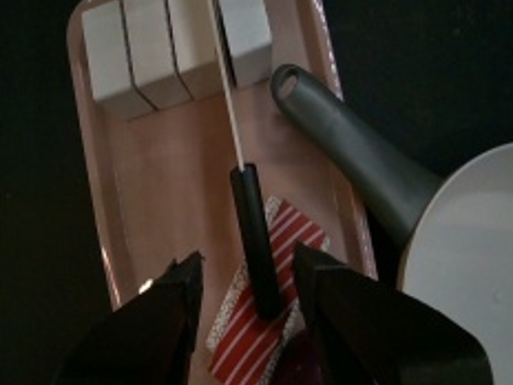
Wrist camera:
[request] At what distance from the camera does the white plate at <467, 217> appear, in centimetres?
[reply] Close to 17.5 centimetres.
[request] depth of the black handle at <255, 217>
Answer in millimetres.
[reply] About 151 millimetres.
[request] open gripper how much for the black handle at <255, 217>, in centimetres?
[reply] That'd be about 1.1 centimetres.
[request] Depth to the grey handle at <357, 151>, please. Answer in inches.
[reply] Estimated at 6.6 inches.
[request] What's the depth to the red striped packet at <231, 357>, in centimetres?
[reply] It's about 17.1 centimetres away.
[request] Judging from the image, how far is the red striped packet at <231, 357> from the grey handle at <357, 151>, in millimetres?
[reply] About 97 millimetres.
